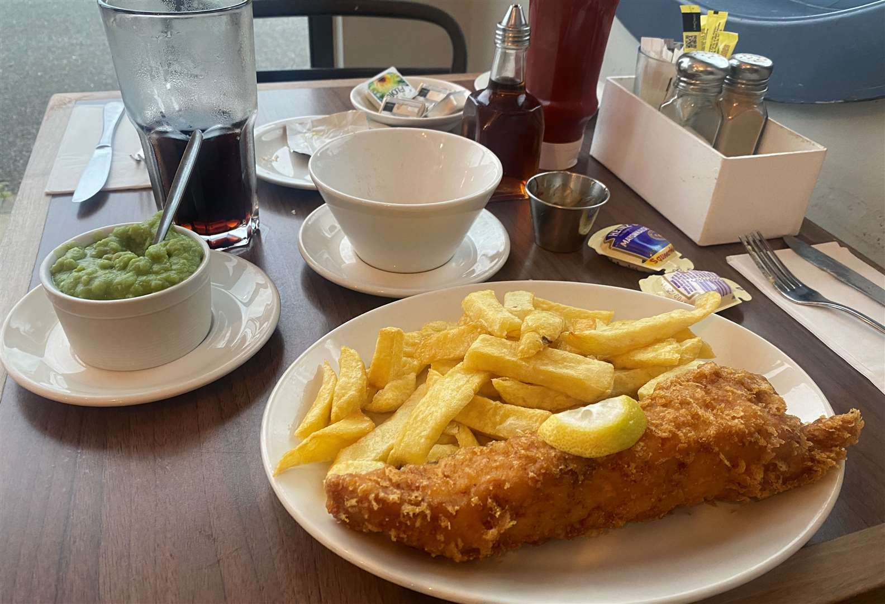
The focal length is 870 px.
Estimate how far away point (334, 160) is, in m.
0.634
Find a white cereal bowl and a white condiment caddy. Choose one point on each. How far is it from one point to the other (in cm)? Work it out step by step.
White cereal bowl: pixel (404, 192), depth ≈ 67.9 cm
White condiment caddy: pixel (705, 170), depth ≈ 66.8 cm
Difference across the image ≈ 23.3 cm
Depth difference = 67.9 − 66.8 = 1.1 cm
Straight-line distance = √(difference across the image² + depth difference²) = √(23.3² + 1.1²) = 23.3 cm
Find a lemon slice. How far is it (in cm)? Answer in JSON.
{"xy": [595, 428], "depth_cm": 42.2}
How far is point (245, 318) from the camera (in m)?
0.552
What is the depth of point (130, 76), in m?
0.594
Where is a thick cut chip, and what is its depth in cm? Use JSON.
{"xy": [642, 329], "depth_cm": 50.9}
